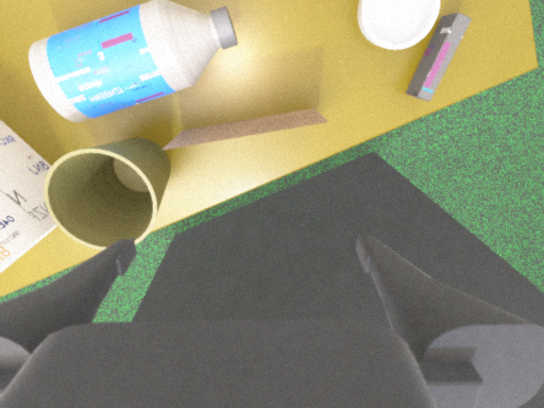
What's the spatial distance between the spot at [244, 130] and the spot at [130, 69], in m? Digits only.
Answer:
0.099
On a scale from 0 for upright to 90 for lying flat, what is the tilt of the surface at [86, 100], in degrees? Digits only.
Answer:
54
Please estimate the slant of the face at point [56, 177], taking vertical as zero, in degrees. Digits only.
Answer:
8
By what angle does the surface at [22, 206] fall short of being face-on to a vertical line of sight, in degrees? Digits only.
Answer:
90
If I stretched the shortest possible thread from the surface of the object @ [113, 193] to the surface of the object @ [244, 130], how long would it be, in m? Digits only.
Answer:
0.019
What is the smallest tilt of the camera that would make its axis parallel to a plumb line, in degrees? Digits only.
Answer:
23
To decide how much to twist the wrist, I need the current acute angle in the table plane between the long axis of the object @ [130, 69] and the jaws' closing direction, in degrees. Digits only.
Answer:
16
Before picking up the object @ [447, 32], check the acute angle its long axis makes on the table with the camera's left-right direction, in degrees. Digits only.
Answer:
70
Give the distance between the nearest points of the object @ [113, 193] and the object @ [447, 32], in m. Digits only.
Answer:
0.241
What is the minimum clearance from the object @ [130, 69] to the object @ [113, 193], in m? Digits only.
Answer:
0.024
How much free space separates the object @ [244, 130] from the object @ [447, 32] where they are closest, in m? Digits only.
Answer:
0.090
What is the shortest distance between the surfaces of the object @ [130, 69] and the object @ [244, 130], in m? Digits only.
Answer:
0.037
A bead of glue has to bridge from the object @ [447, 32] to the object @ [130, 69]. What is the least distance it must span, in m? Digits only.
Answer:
0.166
